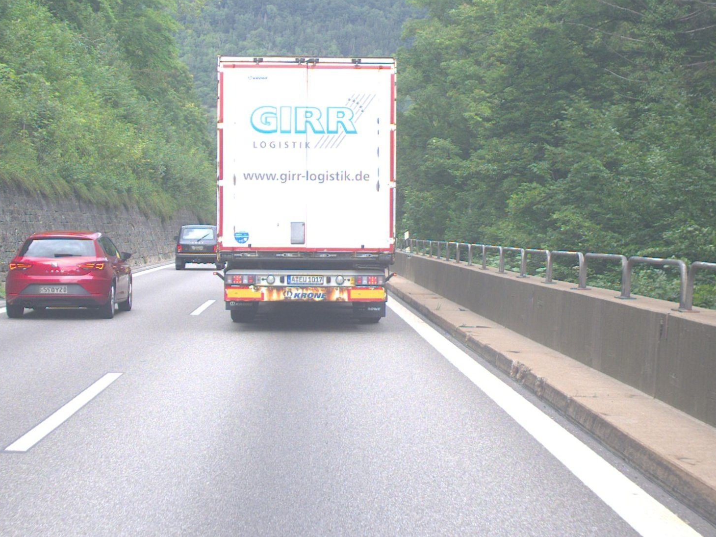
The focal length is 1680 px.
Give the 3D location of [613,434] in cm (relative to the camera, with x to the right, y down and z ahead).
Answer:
(178, 115, 1174)

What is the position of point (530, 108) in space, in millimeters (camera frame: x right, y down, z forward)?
(5437, -5024, 53023)

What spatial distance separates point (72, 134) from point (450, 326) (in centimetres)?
2606

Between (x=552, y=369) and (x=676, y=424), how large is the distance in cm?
455

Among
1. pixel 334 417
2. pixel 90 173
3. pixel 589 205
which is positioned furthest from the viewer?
pixel 90 173

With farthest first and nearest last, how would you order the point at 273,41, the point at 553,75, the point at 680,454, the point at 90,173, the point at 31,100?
the point at 553,75 → the point at 90,173 → the point at 31,100 → the point at 273,41 → the point at 680,454

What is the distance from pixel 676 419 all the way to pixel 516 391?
3534mm

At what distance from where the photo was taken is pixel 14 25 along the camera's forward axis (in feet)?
157

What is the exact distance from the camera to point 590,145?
153ft

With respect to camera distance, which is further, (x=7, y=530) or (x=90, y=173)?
(x=90, y=173)

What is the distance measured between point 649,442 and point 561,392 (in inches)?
150

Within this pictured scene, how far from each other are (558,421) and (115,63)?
65.5 m

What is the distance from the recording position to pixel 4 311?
92.5ft

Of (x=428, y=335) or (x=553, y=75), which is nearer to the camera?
(x=428, y=335)

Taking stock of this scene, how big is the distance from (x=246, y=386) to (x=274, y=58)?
8383 millimetres

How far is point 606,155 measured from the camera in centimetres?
4697

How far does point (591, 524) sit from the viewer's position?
28.7 ft

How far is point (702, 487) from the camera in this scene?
926cm

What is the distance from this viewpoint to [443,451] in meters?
11.4

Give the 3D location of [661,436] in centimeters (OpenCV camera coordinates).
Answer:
(199, 109, 1106)

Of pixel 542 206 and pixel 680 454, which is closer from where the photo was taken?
pixel 680 454

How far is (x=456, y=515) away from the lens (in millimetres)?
8932

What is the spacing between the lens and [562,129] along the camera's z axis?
5211cm
